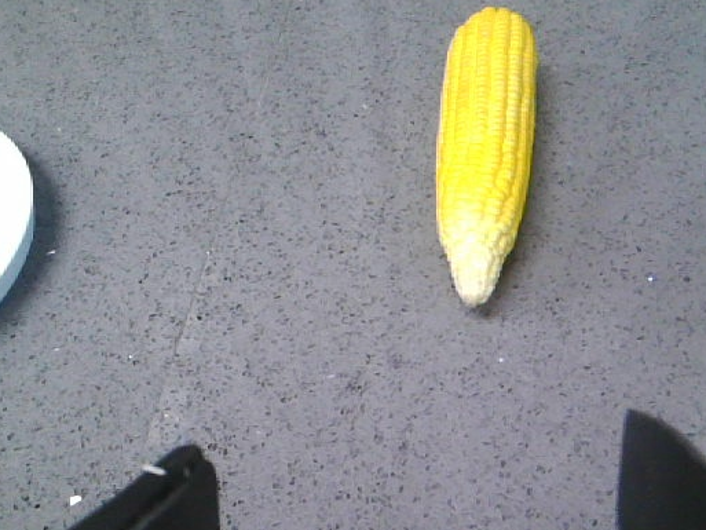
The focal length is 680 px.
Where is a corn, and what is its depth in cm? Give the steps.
Position in the image: (489, 91)
Edges: (437, 152), (530, 161)
Size in pixels = √((530 - 437)² + (161 - 152)²) = 93 px
Real size ≈ 4.5 cm
Distance = focal length · real size / size in pixels = 680 · 4.5 / 93 = 32.9 cm
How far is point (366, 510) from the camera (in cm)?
26.9
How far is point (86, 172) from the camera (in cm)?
37.3
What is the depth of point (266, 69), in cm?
42.1
